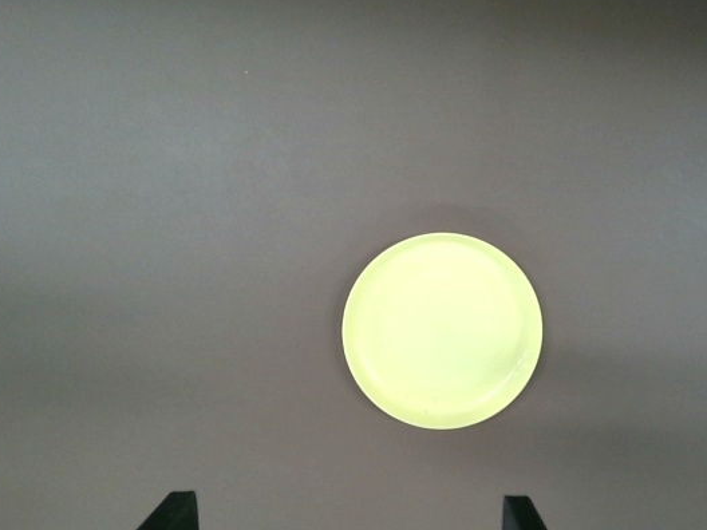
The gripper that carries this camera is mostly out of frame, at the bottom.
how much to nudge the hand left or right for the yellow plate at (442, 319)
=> right by 6.3 cm
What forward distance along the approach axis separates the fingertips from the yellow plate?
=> 33.3 cm
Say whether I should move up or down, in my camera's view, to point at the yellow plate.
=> up
